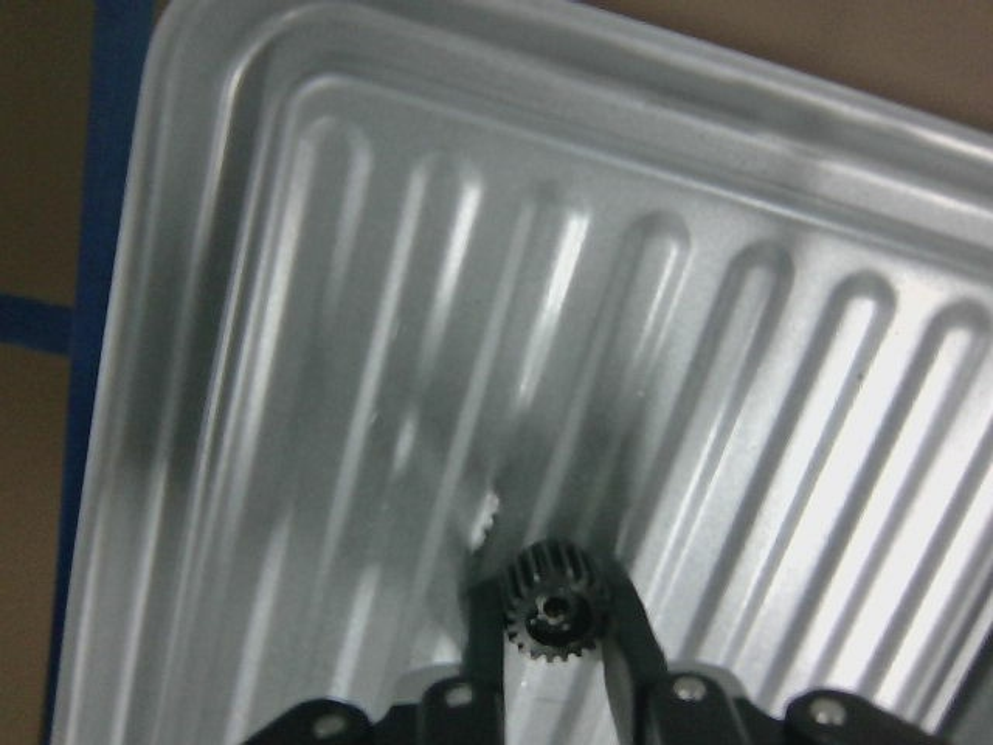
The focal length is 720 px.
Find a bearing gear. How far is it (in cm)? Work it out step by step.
Position in the image: (556, 598)
Endpoints: (550, 540), (562, 659)
Size in pixels = sqrt((562 - 550)^2 + (659 - 540)^2) = 120 px
Physical size: about 2.3 cm
Depth = focal length * physical size / size in pixels = 720 * 2.3 / 120 = 13.8 cm
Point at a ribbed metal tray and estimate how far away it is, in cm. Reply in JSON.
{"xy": [595, 278], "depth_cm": 13.3}
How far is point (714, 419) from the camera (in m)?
0.140
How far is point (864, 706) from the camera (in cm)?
10.6
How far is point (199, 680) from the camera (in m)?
0.157
